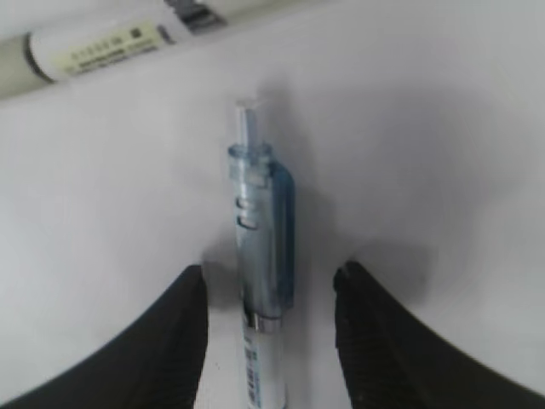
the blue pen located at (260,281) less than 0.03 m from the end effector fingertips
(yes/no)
Yes
